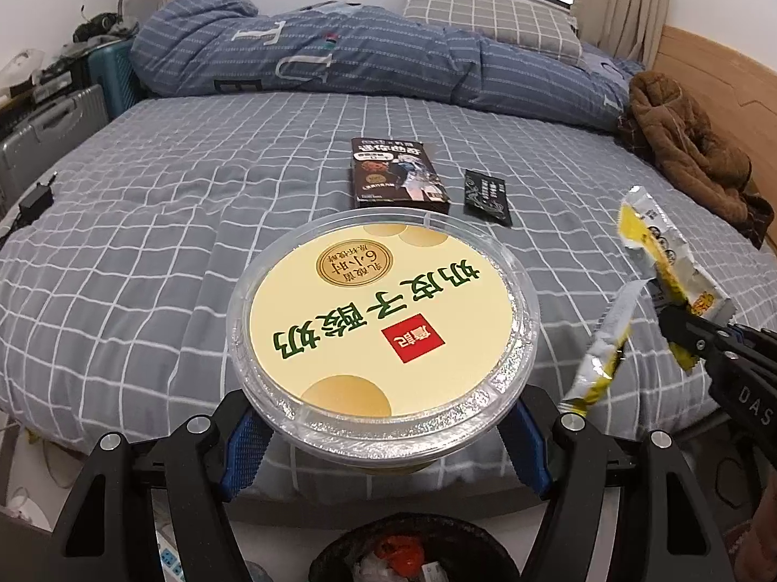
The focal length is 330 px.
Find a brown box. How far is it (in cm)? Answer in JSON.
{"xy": [398, 172], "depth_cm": 34.1}
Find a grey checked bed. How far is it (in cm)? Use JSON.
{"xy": [171, 226], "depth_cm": 30.9}
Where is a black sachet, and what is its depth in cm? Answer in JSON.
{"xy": [487, 196], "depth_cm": 41.0}
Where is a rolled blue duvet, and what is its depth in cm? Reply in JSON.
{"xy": [333, 53], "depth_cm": 71.1}
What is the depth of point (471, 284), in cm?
9.1
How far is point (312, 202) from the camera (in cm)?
35.9
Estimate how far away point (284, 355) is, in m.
0.076
